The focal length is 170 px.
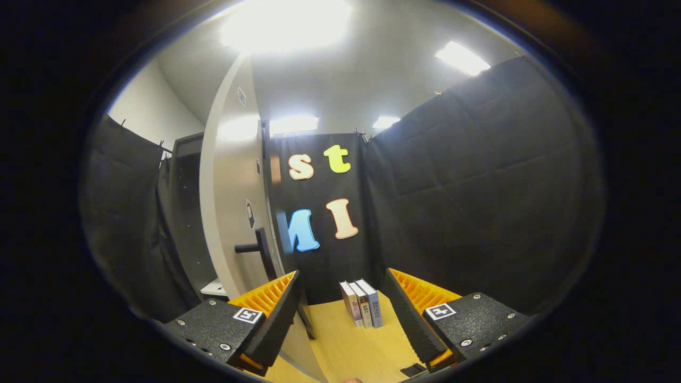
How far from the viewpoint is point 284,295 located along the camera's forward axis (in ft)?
0.329

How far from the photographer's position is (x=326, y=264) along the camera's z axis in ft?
3.658

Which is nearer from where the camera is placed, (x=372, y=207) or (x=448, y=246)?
(x=448, y=246)

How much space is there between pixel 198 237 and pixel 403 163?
3.885 ft

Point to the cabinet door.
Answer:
(234, 213)

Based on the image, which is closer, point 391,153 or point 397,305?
point 397,305

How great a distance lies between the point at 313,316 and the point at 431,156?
3.654 feet

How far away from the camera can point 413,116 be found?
905mm

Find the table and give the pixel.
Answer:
(346, 351)

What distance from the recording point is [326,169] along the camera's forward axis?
1.338 m

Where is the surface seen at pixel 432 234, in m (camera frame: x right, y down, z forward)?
(0.463, 0.219, 0.829)

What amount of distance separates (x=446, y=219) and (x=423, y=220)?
15.2 cm

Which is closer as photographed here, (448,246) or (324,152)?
(448,246)

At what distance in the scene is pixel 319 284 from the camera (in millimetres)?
1060

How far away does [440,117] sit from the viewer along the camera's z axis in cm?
73.2

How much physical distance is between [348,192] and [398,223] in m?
0.454

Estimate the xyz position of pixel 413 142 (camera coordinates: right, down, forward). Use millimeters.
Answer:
(404, -380, 935)

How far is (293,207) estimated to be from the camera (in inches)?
47.56

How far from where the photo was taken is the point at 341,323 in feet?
1.899
